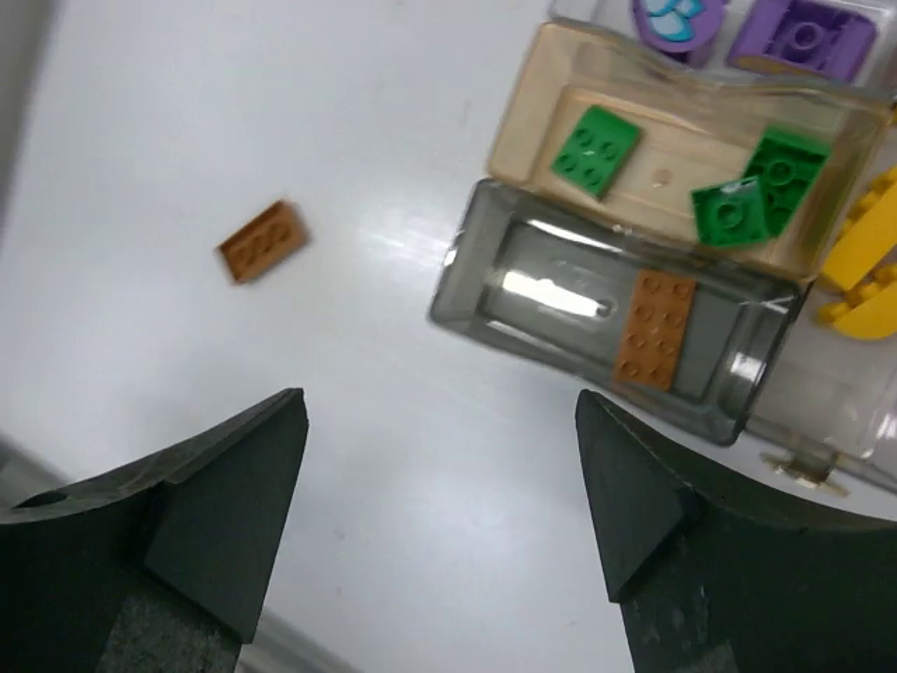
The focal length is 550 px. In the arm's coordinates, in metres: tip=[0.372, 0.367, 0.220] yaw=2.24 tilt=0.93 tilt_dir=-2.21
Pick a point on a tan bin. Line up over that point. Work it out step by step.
Tan bin: pixel (516, 112)
Spot straight below the gripper: (550, 371)
Gap right in the picture ≈ -0.011 m
Gap up in the picture ≈ 0.133 m
Picture right, in the arm's axes = (cos(yaw), sin(yaw)) = (cos(2.24), sin(2.24)) = (-0.620, 0.784)
Picture up, in the arm's axes = (-sin(yaw), cos(yaw)) = (-0.784, -0.620)
Move = gap right × picture right + gap up × picture up = -0.011 × (-0.620, 0.784) + 0.133 × (-0.784, -0.620) = (-0.097, -0.091) m
Target = tip + move = (0.372, 0.367) + (-0.097, -0.091) = (0.275, 0.276) m
Distance to move = √((-0.097)² + (-0.091)²) = 0.133 m
Lined up already (within 0.02 m)? 0.133 ≥ 0.02, so no
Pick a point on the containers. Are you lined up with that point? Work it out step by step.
Containers: pixel (456, 288)
Spot straight below the gripper: (550, 371)
Gap right in the picture ≈ -0.046 m
Gap up in the picture ≈ 0.047 m
Picture right, in the arm's axes = (cos(yaw), sin(yaw)) = (cos(2.24), sin(2.24)) = (-0.620, 0.784)
Picture up, in the arm's axes = (-sin(yaw), cos(yaw)) = (-0.784, -0.620)
Move = gap right × picture right + gap up × picture up = -0.046 × (-0.620, 0.784) + 0.047 × (-0.784, -0.620) = (-0.008, -0.065) m
Target = tip + move = (0.372, 0.367) + (-0.008, -0.065) = (0.364, 0.302) m
Distance to move = √((-0.008)² + (-0.065)²) = 0.065 m
Lined up (within 0.02 m)? 0.065 ≥ 0.02, so no
